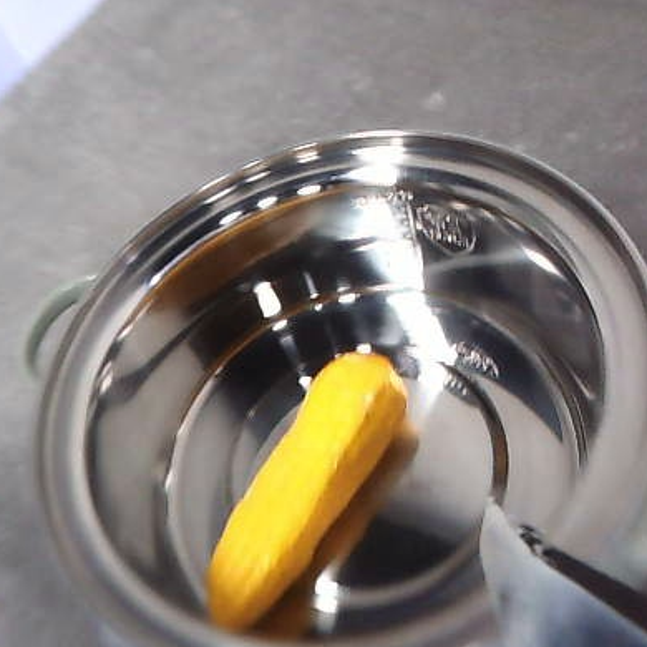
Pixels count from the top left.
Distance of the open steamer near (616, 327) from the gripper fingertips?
18.1 cm.
